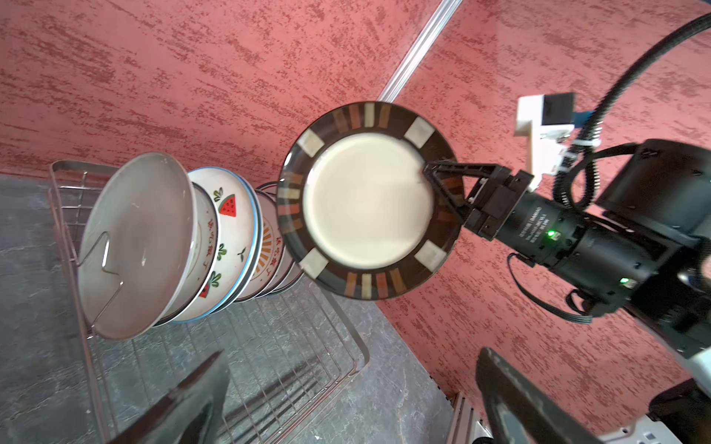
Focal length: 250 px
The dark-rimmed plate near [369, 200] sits 23.1 centimeters from the gripper's fingertips.
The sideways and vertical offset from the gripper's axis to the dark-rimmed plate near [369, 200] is 2.5 centimeters to the right and 3.1 centimeters down.
